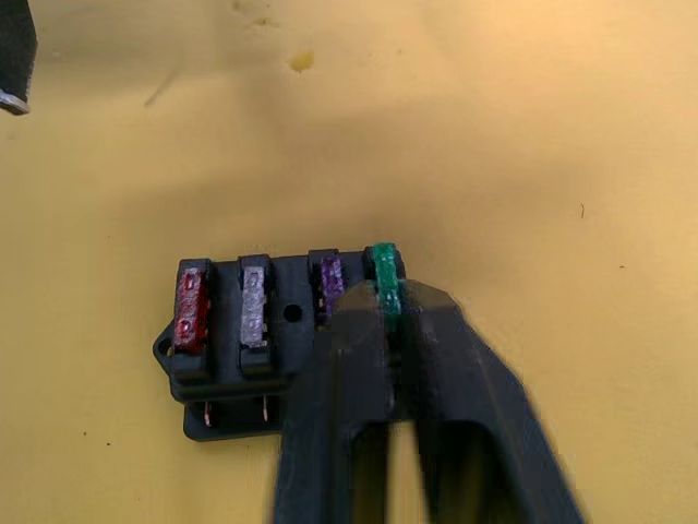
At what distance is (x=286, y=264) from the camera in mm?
119

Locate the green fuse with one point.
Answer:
[382,286]

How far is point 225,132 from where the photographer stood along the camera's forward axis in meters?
0.162

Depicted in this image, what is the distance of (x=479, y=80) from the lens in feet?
0.568

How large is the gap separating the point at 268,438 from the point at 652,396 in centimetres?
10.6

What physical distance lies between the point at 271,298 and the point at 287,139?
0.074 metres

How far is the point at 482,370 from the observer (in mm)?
67

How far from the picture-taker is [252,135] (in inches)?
6.36

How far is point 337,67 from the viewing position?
17.8 cm

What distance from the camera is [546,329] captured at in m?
0.126

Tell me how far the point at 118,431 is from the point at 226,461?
0.101 ft

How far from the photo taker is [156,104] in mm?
170

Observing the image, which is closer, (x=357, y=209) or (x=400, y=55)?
(x=357, y=209)

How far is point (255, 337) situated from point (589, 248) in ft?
0.358

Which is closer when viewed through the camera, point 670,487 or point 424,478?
point 424,478

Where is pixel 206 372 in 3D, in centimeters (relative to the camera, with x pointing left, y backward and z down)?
(3.3, -9.8, 2.6)

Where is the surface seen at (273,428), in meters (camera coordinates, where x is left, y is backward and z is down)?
(0.020, -0.109, 0.044)

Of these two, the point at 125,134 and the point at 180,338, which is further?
the point at 125,134
